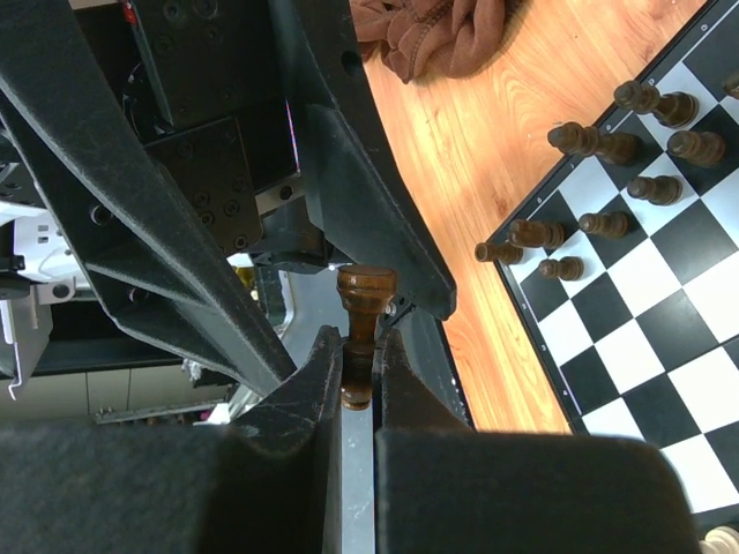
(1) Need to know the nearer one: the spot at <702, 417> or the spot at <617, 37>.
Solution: In this photo, of the spot at <702, 417> and the spot at <617, 37>, the one closer to the camera is the spot at <702, 417>.
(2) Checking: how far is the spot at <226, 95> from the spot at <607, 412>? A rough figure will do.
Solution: As the crow flies, the spot at <226, 95> to the spot at <607, 412> is 259 millimetres.
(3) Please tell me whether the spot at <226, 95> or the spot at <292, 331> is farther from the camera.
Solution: Looking at the spot at <226, 95> and the spot at <292, 331>, the one further back is the spot at <292, 331>.
